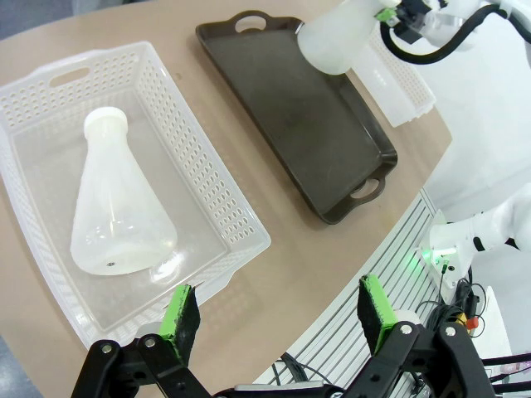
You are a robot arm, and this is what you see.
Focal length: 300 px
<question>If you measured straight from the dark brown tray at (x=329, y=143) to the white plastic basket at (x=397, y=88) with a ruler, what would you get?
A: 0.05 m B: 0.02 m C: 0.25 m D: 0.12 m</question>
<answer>C</answer>
